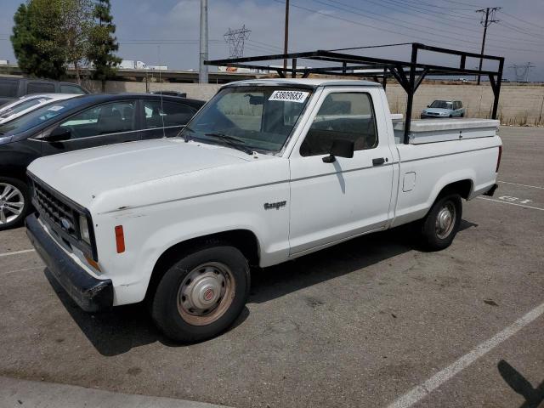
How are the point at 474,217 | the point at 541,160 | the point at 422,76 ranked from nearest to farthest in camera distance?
the point at 422,76 → the point at 474,217 → the point at 541,160

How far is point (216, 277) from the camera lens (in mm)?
3342

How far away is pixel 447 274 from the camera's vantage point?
4.79 metres

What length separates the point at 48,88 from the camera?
11578 mm

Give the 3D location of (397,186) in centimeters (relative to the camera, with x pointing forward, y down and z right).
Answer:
(445, -17, 124)

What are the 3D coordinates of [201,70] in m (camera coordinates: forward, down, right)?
(24.27, -7.19, -3.79)

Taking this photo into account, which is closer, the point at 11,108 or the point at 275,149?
the point at 275,149

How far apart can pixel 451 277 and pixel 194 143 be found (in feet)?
9.76

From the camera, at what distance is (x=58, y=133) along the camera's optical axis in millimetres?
5766

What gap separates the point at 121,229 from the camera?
275cm

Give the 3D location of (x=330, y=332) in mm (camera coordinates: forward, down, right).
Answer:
(3541, 1015, 459)

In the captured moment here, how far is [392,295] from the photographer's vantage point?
13.9ft

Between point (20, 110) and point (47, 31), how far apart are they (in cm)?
3270

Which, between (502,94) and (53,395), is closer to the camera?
(53,395)

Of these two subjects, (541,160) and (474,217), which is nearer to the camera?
(474,217)

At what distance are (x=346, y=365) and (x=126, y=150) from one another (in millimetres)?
2421

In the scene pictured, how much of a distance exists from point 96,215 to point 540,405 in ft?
9.37

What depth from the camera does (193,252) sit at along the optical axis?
3.12 meters

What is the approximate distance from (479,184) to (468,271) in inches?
49.5

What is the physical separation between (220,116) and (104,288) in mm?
2112

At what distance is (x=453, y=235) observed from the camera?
221 inches

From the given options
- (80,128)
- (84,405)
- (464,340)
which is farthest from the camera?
(80,128)

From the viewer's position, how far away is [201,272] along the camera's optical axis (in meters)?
3.28
